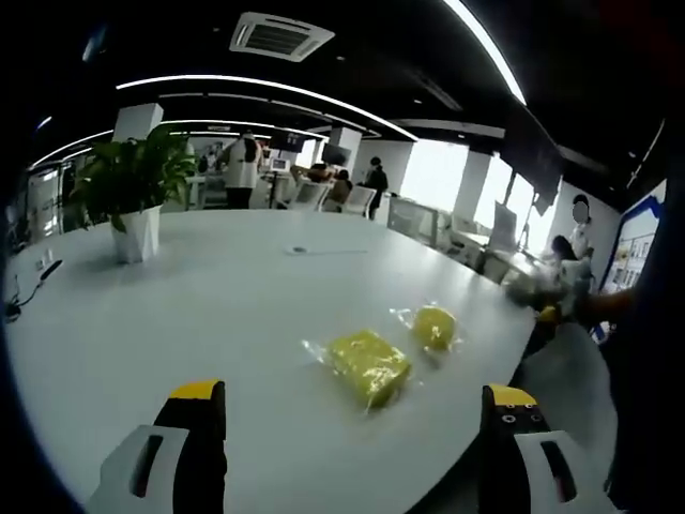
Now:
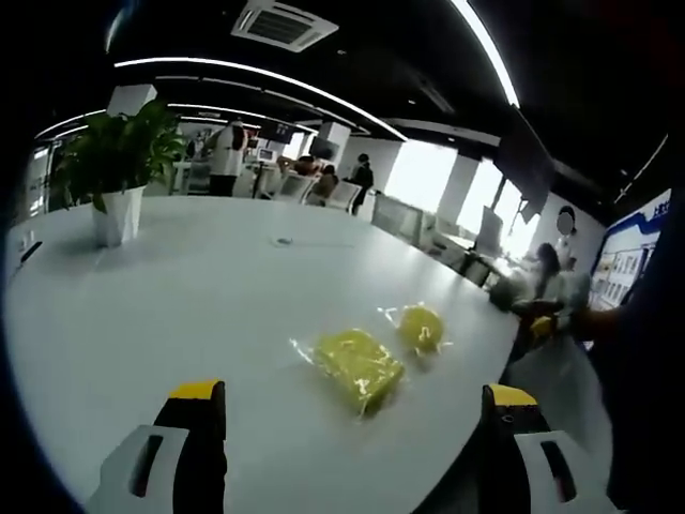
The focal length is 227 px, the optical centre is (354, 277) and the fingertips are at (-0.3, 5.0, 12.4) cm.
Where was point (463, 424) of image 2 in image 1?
[472, 420]
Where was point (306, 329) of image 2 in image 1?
[319, 332]
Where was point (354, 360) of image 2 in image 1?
[363, 358]
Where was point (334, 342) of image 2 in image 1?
[345, 342]
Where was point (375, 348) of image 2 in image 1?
[383, 347]
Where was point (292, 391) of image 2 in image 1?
[303, 389]
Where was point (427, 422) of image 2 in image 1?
[434, 418]
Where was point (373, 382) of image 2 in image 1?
[379, 380]
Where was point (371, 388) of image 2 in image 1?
[378, 385]
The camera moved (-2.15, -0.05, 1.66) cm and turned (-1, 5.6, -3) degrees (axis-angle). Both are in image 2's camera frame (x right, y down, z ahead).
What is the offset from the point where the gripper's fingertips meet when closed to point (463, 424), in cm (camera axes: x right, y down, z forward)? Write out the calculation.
Match in image 1: (472, 420)
Lens distortion: large, but it has little effect on this depth
Corrected for the turn = (472, 420) rotated by (1, -5.6, 3) degrees = (437, 414)
Parallax in x = 437 − 463 = -26 px
Pixels from centre = 437 − 354 = 83 px
Depth = (focal length × move right − pixels from centre × move ahead) / parallax = (227 × (-2.15) − 83 × 1.66) / (-26) = (-488.05 − 137.78) / (-26) = -625.83 / (-26) = 24.1 cm
Right of the camera ≈ 15.4 cm
Down from the camera ≈ 20.6 cm
Offset = (right, down, depth) − fingertips = (15.4, 20.6, 24.1) − (-0.3, 5.0, 12.4) = (15.7, 15.6, 11.7) cm
Would the fingertips close on that exact spot? no
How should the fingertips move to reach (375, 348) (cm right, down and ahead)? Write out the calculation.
Match in image 1: (383, 347)
Lens distortion: small
Corrected for the turn = (383, 347) rotated by (1, -5.6, 3) degrees = (357, 343)
Parallax in x = 357 − 375 = -18 px
Pixels from centre = 357 − 354 = 3 px
Depth = (focal length × move right − pixels from centre × move ahead) / parallax = (227 × (-2.15) − 3 × 1.66) / (-18) = (-488.05 − 4.98) / (-18) = -493.03 / (-18) = 27.4 cm
Right of the camera ≈ 2.6 cm
Down from the camera ≈ 8.9 cm
Offset = (right, down, depth) − fingertips = (2.6, 8.9, 27.4) − (-0.3, 5.0, 12.4) = (2.9, 3.9, 15.0) cm
Would the fingertips close on that exact spot? no
